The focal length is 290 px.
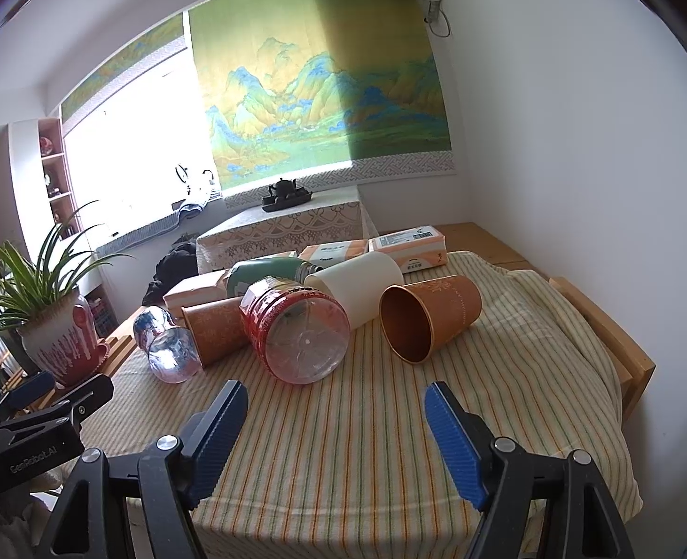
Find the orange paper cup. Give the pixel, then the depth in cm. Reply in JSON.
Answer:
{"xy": [430, 318], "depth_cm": 22.0}

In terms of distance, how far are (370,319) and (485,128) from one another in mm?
1444

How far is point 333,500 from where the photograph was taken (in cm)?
14.4

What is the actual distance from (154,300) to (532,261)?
6.460 feet

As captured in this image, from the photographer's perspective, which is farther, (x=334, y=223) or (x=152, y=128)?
(x=152, y=128)

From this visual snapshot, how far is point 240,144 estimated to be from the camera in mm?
1596

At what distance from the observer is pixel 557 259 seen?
0.892 m

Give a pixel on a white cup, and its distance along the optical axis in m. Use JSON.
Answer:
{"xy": [357, 287], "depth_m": 0.294}

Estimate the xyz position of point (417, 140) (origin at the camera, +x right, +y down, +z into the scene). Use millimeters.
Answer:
(449, -846, 1569)

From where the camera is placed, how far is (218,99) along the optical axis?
1461 millimetres

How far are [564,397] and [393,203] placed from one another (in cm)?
167.1

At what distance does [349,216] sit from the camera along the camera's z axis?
1.072m

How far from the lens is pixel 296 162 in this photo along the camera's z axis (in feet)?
5.409

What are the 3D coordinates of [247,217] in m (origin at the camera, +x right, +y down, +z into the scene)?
(-0.453, -0.304, 1.313)

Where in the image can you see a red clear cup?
(296, 329)

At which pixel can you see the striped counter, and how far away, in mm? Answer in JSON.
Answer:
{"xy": [333, 451], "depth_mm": 182}

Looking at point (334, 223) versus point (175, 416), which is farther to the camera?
point (334, 223)

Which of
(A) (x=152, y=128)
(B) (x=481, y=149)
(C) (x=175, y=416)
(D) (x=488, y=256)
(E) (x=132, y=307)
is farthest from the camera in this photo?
(E) (x=132, y=307)

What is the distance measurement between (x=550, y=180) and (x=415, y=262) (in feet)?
2.864

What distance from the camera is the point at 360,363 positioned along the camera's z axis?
0.270 meters

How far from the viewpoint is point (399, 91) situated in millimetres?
1446
